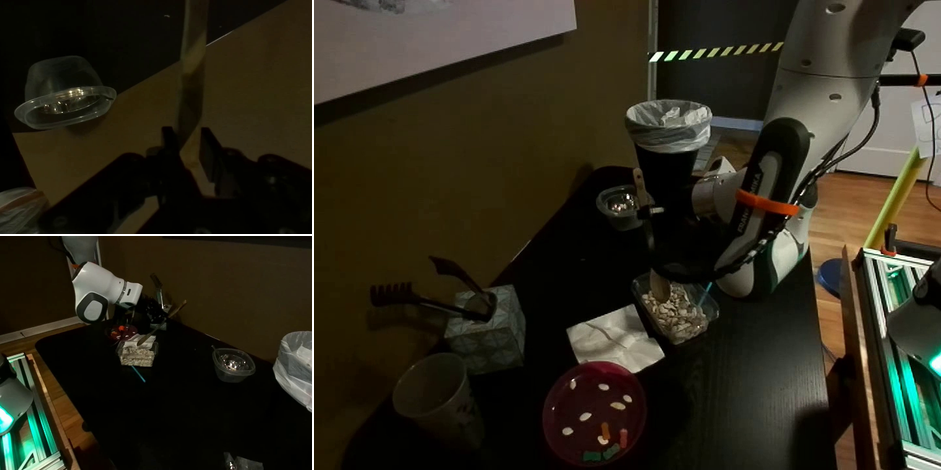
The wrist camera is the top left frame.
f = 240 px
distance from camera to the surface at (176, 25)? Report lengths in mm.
around 439 mm
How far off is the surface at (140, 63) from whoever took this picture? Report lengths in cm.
around 53.6 cm
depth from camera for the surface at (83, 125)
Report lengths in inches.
around 29.7 in
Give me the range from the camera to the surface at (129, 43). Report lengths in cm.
around 44.0 cm
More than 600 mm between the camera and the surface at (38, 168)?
yes
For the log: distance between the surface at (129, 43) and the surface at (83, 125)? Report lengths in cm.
around 39.9 cm
